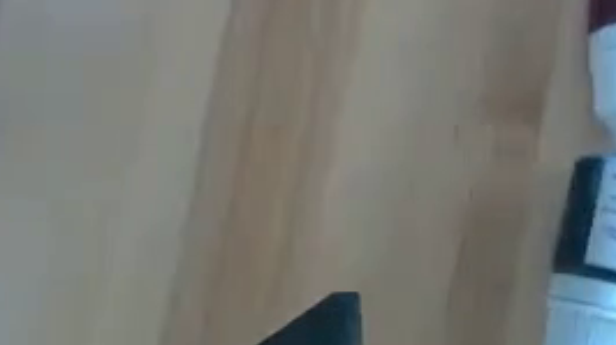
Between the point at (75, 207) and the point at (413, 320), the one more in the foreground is the point at (413, 320).
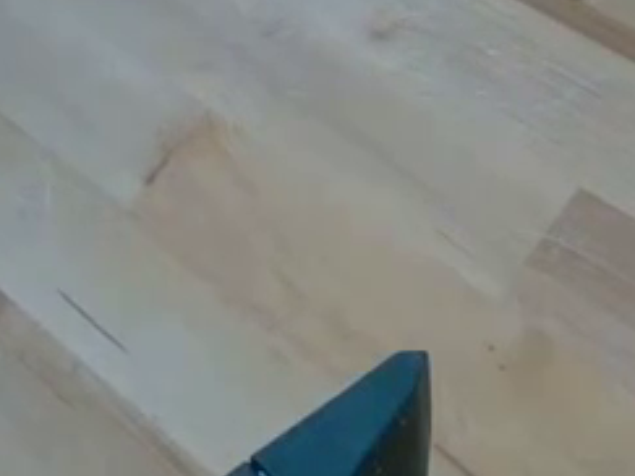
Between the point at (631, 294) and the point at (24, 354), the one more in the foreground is the point at (631, 294).
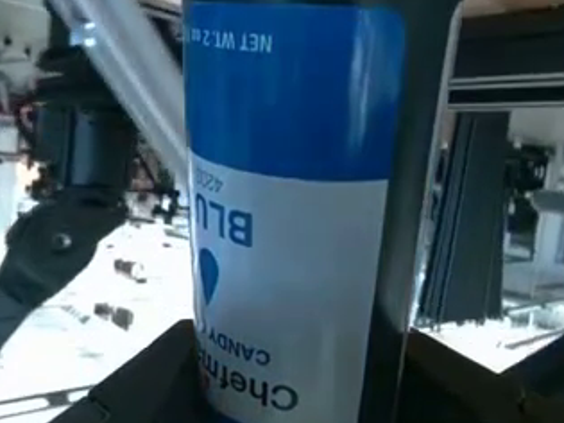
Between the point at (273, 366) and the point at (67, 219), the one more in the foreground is the point at (273, 366).
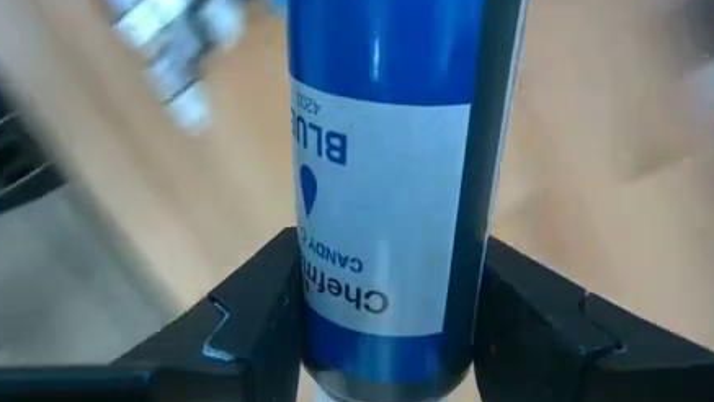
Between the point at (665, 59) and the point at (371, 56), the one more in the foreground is the point at (371, 56).
